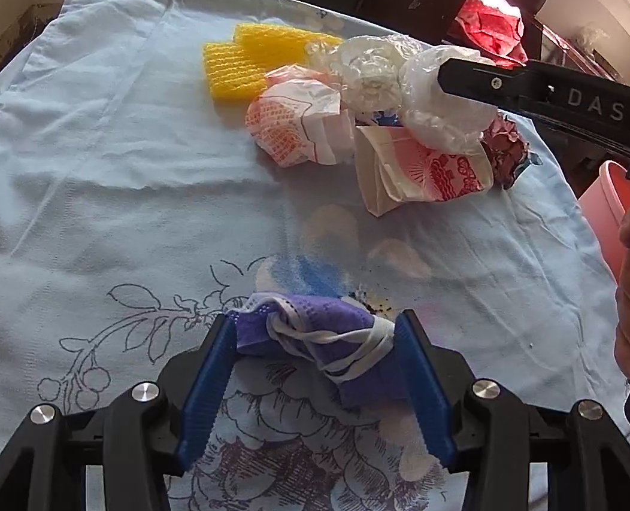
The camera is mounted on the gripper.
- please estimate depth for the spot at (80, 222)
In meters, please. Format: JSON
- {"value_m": 0.143}
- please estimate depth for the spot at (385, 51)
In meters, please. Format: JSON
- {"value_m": 0.188}
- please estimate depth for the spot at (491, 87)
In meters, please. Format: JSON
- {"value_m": 0.135}
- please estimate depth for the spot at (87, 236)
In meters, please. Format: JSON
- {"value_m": 0.141}
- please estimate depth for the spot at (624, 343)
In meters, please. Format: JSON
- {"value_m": 0.129}
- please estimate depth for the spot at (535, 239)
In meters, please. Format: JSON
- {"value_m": 0.258}
